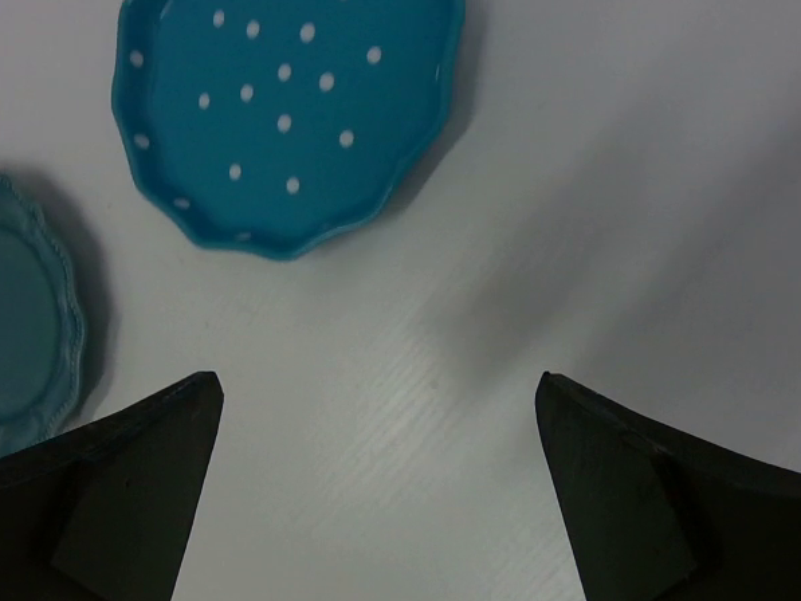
the dark teal plate located at <4, 314> lateral offset relative to the gripper (millimeters) = 247 left
fingertip-to-dotted blue plate located at <285, 114> distance (millimeters) = 183
